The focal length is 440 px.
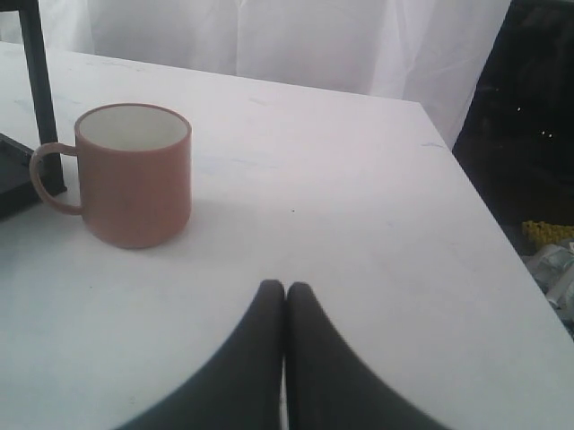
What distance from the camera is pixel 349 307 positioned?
344 millimetres

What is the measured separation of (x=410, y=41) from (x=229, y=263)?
23.70 inches

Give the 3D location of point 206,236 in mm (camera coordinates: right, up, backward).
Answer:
(-70, -36, -390)

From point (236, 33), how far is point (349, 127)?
0.30 metres

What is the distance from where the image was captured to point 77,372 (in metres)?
0.27

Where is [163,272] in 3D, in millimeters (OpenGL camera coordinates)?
(-96, -60, -348)

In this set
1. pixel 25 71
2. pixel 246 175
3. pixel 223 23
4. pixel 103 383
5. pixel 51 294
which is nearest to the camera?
pixel 103 383

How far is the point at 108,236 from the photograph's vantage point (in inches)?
13.77

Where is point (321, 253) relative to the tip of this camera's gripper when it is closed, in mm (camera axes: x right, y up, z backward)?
(32, -19, -273)

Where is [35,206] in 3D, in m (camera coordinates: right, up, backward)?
(-0.218, -0.009, -0.389)

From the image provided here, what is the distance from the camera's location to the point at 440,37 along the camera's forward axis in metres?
0.79

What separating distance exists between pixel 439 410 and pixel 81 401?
0.22 m

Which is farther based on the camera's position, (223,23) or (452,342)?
(223,23)

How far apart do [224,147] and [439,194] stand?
0.837ft

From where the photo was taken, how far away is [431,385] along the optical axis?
0.30 m

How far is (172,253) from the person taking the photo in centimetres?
36.6

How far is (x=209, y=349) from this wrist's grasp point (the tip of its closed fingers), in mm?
196

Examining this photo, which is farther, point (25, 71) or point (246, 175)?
point (25, 71)

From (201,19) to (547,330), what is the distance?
67.6 centimetres

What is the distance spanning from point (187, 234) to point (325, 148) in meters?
0.24

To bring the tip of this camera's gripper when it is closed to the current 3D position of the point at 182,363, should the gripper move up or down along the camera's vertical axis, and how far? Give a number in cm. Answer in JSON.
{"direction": "down", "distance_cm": 7.5}

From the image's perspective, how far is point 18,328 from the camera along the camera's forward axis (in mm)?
289

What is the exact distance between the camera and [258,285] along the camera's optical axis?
1.148 ft

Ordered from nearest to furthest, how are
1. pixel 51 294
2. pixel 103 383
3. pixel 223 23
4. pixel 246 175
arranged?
pixel 103 383 < pixel 51 294 < pixel 246 175 < pixel 223 23

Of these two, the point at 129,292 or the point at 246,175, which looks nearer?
the point at 129,292

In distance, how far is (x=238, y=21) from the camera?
0.76 meters

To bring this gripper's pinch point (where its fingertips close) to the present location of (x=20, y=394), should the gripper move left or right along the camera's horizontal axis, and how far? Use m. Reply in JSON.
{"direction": "left", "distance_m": 0.151}
